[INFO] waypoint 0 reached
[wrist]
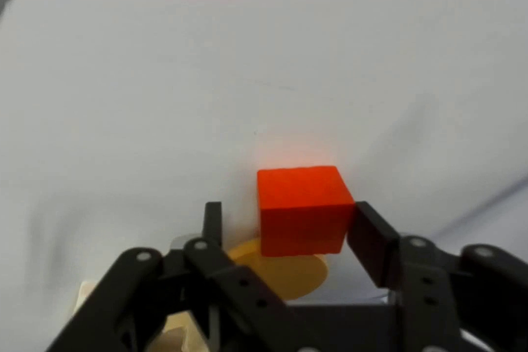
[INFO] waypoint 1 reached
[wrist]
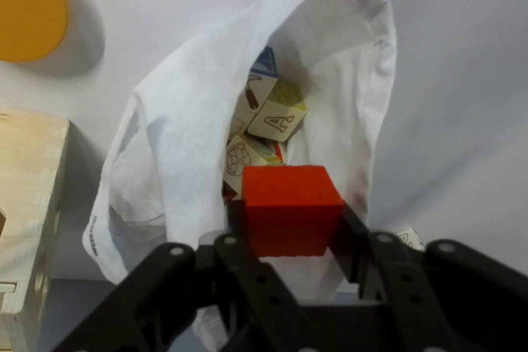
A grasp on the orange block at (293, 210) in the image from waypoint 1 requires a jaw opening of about 4.1 cm.
